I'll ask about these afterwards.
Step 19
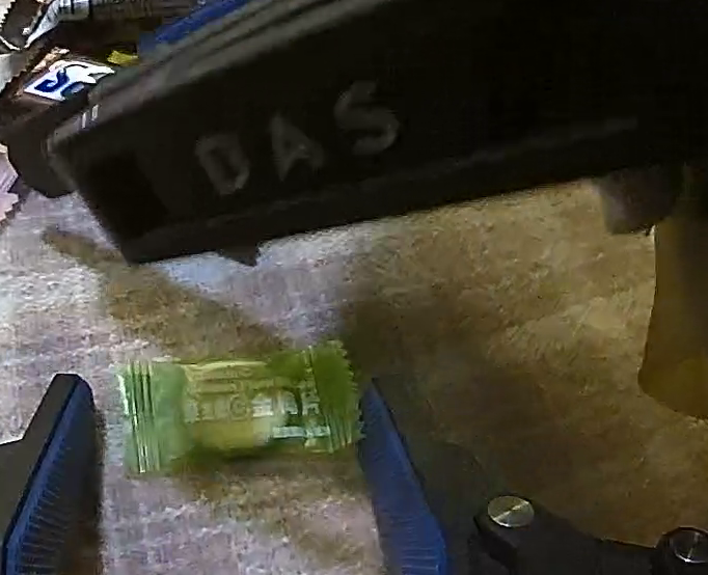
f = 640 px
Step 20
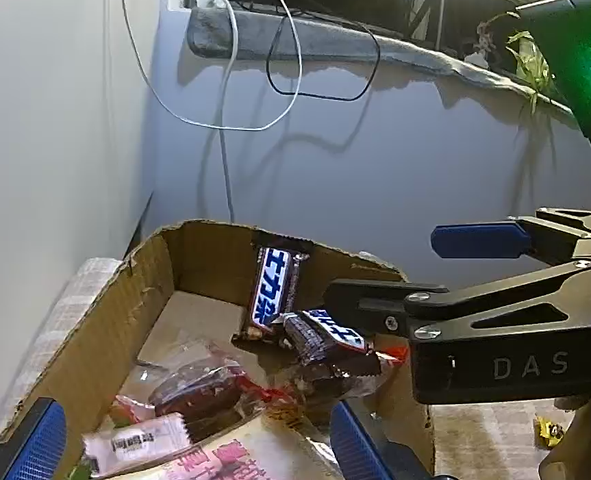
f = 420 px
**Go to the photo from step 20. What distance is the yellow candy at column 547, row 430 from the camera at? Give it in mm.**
Estimated at 223 mm.

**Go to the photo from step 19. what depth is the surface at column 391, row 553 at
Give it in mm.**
About 104 mm from the camera.

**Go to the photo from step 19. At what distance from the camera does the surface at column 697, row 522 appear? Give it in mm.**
Close to 119 mm.

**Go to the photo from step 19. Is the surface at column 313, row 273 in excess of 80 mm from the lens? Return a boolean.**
true

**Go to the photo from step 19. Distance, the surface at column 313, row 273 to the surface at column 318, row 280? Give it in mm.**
My estimate is 2 mm.

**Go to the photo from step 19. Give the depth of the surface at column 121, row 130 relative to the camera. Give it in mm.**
The camera is 63 mm from the surface at column 121, row 130.

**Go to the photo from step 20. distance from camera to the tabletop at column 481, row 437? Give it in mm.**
Depth: 220 mm.

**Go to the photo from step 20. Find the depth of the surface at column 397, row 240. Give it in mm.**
I'd say 719 mm.

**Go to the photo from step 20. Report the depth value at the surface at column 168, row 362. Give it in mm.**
212 mm.

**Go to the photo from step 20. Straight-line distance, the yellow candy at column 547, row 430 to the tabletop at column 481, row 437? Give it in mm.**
Around 55 mm.

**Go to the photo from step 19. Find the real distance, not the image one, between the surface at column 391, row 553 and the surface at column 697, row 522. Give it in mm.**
It's about 71 mm.

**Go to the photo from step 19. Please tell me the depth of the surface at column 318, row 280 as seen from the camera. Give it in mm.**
The camera is 132 mm from the surface at column 318, row 280.

